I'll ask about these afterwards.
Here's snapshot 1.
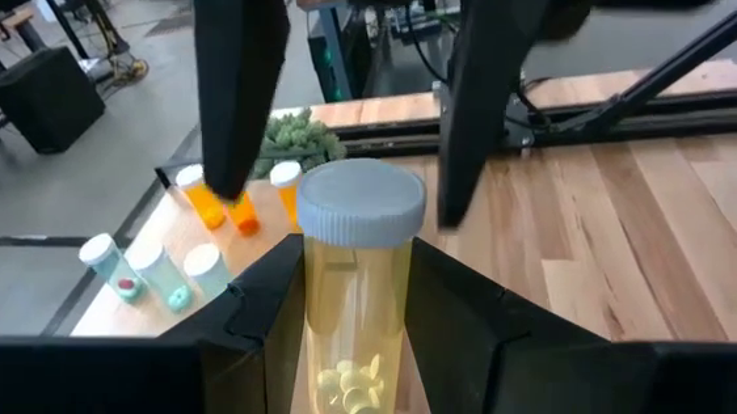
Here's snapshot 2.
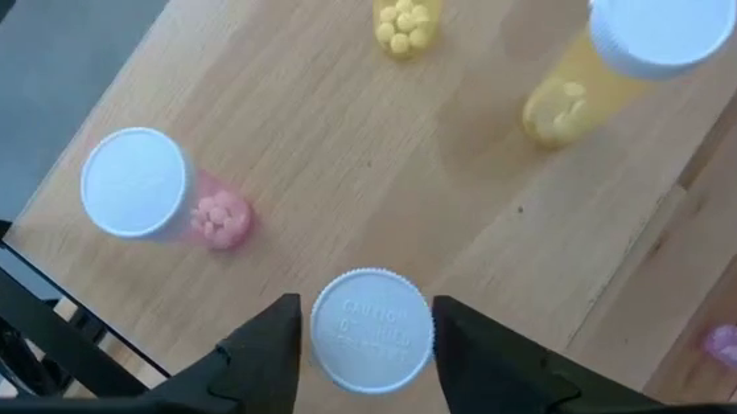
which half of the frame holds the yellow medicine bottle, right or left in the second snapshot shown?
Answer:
Right
